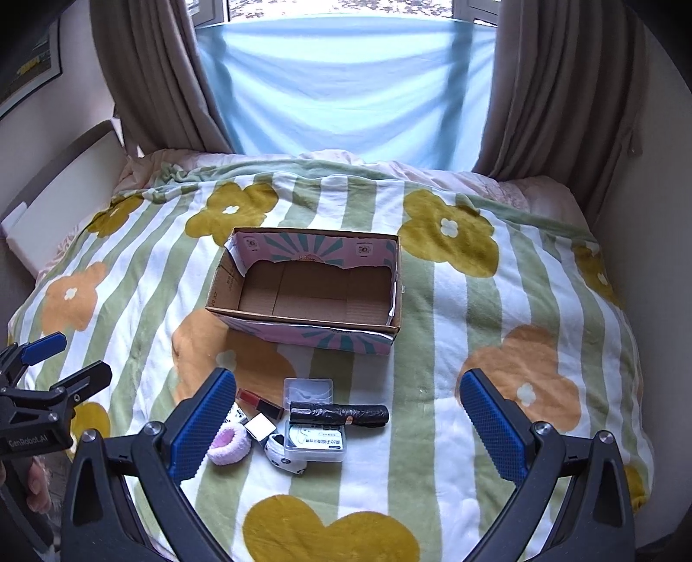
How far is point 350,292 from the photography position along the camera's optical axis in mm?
453

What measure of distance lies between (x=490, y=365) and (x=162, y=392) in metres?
0.550

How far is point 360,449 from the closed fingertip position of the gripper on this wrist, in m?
0.253

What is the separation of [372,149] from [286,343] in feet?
2.650

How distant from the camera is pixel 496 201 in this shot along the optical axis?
0.617m

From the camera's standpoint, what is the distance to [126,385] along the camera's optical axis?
33.7cm

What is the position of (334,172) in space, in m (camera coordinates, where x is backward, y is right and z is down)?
(-0.652, -0.034, -0.325)

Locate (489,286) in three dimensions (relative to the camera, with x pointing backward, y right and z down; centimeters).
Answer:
(-44.8, 26.9, -1.6)

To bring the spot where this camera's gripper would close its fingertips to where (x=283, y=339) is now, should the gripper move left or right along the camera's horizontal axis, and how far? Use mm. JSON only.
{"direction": "left", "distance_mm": 98}

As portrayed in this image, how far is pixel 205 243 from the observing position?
53.3 centimetres

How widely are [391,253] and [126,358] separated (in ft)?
1.766

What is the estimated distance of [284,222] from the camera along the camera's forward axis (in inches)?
22.13

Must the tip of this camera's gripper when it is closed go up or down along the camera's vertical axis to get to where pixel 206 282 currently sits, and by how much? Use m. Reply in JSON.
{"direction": "up", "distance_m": 0.060}

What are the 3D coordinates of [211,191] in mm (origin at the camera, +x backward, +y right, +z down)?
(-642, -386, -295)

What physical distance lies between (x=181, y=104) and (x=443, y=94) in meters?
0.896

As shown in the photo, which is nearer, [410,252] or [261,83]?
[410,252]

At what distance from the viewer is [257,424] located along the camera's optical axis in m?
0.315

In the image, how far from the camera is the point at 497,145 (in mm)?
620

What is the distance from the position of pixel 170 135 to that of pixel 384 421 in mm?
1139

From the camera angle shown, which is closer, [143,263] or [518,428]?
[518,428]

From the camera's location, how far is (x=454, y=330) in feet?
1.331

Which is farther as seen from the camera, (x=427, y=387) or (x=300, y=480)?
(x=427, y=387)

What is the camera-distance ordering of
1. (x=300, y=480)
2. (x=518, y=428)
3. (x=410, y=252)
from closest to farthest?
(x=518, y=428) → (x=300, y=480) → (x=410, y=252)

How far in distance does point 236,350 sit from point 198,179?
24.22 inches

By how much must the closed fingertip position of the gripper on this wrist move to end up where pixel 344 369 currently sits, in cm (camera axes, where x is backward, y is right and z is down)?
(-25.6, -0.5, 7.4)

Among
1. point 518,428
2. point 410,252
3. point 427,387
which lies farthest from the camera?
point 410,252

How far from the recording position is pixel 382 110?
0.750 m
